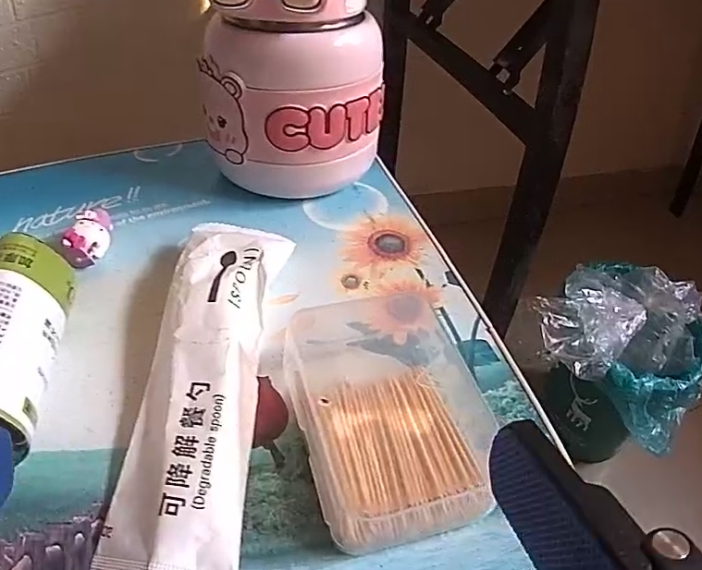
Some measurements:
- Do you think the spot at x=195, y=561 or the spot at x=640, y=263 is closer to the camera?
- the spot at x=195, y=561
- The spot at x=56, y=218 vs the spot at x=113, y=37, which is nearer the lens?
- the spot at x=56, y=218
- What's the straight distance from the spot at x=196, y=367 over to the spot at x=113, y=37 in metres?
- 0.736m
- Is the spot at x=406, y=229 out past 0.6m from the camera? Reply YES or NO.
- NO
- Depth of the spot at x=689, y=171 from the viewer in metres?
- 1.218m
